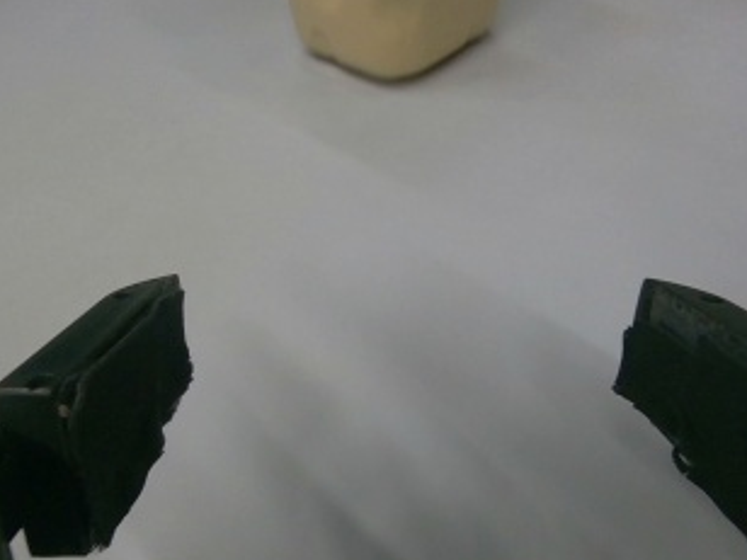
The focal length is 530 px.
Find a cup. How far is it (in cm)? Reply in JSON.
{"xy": [396, 27], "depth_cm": 22.1}
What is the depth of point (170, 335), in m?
0.083
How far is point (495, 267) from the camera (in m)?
0.169
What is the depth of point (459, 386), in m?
0.143
